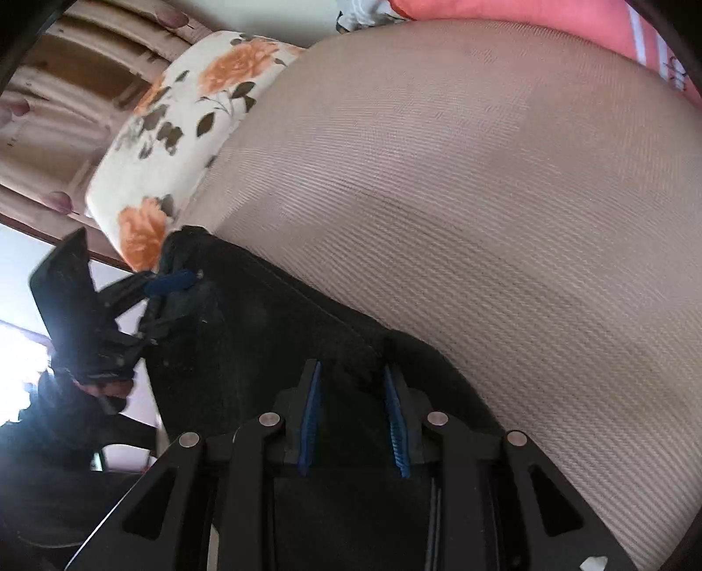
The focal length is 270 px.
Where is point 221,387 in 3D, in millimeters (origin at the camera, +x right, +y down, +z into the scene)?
(-92, 67, 177)

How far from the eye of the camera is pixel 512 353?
0.098 m

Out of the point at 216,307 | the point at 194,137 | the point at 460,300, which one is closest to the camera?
the point at 460,300

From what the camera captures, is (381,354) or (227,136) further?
(227,136)

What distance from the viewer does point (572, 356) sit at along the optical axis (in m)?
0.081

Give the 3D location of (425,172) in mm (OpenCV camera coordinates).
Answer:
(47, -74, 145)

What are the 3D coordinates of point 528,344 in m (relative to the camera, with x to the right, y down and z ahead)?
(0.077, 0.020, 0.094)

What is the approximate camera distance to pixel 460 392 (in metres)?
0.099

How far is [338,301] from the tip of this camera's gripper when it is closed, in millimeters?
44

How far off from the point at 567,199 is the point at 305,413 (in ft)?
0.491

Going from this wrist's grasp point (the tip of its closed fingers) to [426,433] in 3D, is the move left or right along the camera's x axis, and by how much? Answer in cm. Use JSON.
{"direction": "right", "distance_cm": 2.3}

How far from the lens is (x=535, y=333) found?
0.307 feet

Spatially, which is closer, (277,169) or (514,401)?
(514,401)

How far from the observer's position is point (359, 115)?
0.197m

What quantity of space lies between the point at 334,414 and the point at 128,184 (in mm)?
630

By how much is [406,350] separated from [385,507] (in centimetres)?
7.6

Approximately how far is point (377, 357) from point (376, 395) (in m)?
0.018

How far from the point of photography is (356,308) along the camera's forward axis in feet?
0.490

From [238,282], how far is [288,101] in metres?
0.283

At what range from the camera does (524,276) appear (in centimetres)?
10.2

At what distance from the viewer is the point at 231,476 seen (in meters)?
0.052

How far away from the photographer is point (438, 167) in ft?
0.462

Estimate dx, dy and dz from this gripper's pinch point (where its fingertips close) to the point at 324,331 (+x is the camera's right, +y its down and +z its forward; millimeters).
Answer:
(-13, -19, 8)

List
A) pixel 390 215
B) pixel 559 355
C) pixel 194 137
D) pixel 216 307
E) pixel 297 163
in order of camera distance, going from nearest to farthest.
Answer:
1. pixel 559 355
2. pixel 390 215
3. pixel 216 307
4. pixel 297 163
5. pixel 194 137

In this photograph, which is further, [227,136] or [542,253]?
[227,136]

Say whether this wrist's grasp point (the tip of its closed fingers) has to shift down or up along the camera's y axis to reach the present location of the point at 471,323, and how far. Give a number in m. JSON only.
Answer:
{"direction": "up", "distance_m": 0.024}

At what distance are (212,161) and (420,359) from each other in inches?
19.77
